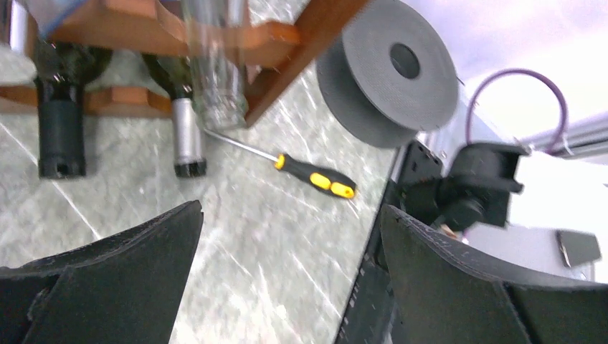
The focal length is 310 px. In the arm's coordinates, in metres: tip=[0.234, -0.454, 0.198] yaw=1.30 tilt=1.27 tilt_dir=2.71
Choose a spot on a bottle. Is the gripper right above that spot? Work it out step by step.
Bottle: pixel (70, 64)
Spot straight below the gripper: (210, 245)
Error right in the picture ≈ -0.132 m
Error up in the picture ≈ 0.122 m
Picture right, in the arm's axes = (cos(yaw), sin(yaw)) = (cos(1.30), sin(1.30)) = (0.267, 0.964)
Picture up, in the arm's axes = (-sin(yaw), cos(yaw)) = (-0.964, 0.267)
Move = error right * picture right + error up * picture up = -0.132 * (0.267, 0.964) + 0.122 * (-0.964, 0.267) = (-0.153, -0.095) m
Goal = tip + move = (0.234, -0.454) + (-0.153, -0.095) = (0.081, -0.549) m
Length of the move = sqrt((-0.153)^2 + (-0.095)^2) = 0.180 m
Lined up (within 0.02 m)? 0.180 >= 0.02, so no
